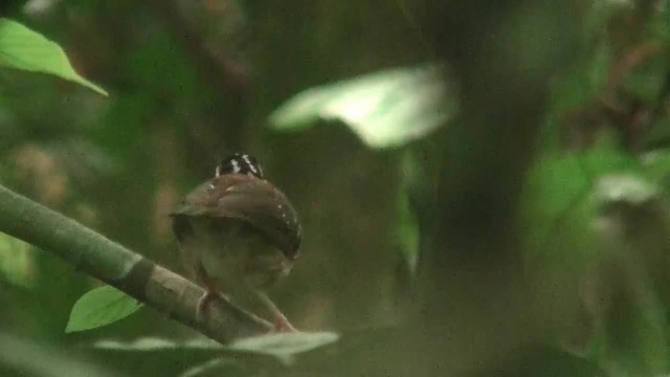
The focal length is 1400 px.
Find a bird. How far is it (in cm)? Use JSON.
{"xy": [238, 235], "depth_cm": 67.0}
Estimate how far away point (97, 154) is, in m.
0.781
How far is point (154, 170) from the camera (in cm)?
78.0
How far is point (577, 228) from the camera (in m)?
0.447
